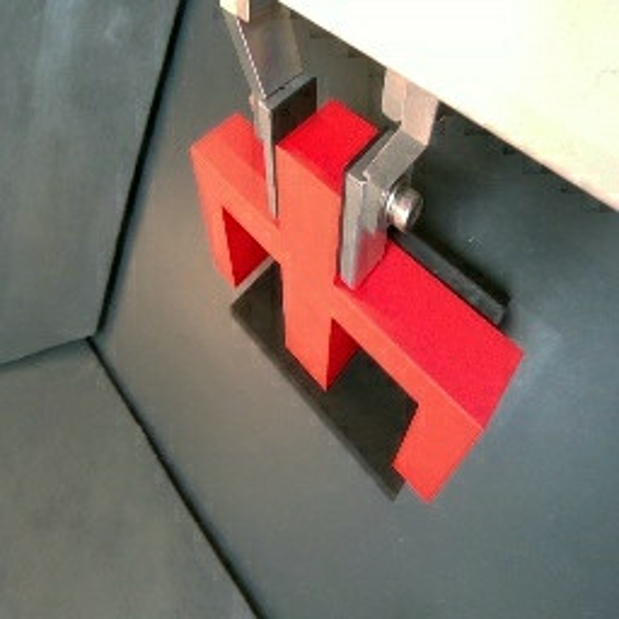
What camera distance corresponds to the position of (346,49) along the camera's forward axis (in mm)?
215

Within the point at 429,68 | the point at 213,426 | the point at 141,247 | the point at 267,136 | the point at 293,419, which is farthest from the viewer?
the point at 141,247

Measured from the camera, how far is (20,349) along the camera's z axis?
0.35m

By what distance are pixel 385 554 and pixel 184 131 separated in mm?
260

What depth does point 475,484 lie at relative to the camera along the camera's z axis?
195 millimetres

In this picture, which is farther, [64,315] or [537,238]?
[64,315]

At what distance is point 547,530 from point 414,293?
12.0 centimetres

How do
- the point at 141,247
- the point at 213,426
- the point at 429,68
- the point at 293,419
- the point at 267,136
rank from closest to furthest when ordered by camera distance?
1. the point at 429,68
2. the point at 267,136
3. the point at 293,419
4. the point at 213,426
5. the point at 141,247

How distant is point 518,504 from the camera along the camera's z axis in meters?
0.18

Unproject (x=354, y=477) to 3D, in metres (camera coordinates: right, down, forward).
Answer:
(0.032, 0.078, 0.231)

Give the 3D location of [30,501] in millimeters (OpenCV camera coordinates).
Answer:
(-224, 119, 308)

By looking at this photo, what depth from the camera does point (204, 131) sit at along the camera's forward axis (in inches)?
10.83

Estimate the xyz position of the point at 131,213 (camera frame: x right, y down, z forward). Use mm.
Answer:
(-148, -62, 326)

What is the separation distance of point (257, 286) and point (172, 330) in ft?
0.37

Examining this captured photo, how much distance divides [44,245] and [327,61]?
260mm

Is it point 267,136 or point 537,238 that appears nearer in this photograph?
point 267,136

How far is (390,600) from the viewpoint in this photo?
8.83 inches

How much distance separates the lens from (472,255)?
0.618 feet

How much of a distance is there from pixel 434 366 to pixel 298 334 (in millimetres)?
77

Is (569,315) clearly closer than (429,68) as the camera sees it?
No

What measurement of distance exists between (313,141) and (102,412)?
29.9 centimetres

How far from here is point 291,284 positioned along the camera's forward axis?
0.546ft

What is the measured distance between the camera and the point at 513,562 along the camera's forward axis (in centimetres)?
18.8
